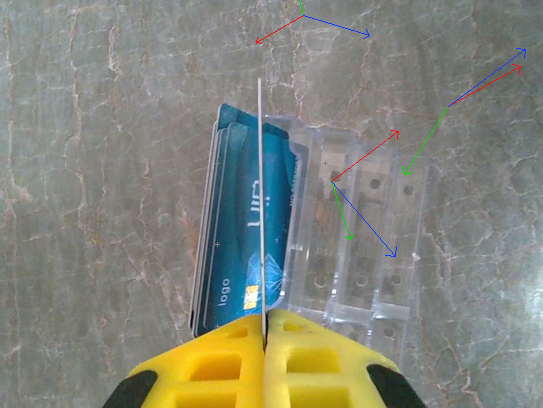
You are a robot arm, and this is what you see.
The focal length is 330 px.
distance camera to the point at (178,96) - 264 millimetres
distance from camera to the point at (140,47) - 272 millimetres
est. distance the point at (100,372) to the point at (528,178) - 350 millimetres
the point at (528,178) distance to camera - 212 millimetres
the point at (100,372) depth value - 276 millimetres
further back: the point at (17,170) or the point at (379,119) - The point at (17,170)
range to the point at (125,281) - 272 millimetres
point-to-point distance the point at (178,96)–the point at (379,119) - 154 millimetres
